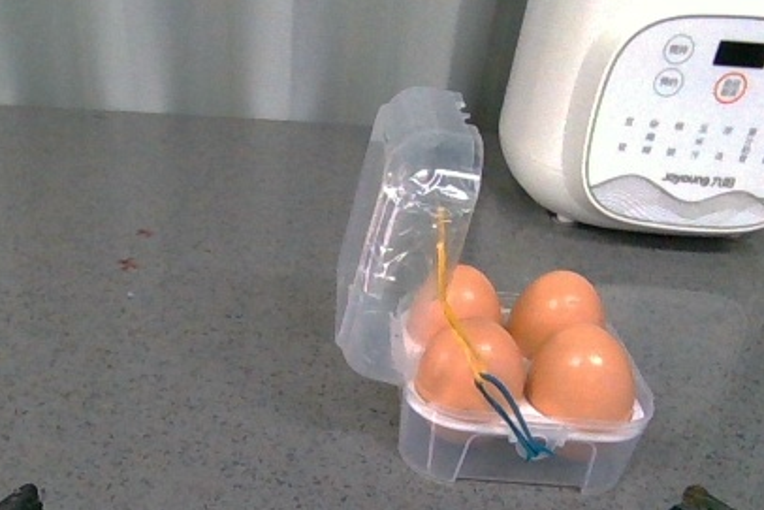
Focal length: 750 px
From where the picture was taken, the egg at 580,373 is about 29.0 cm away.
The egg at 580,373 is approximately 3.8 cm in width.
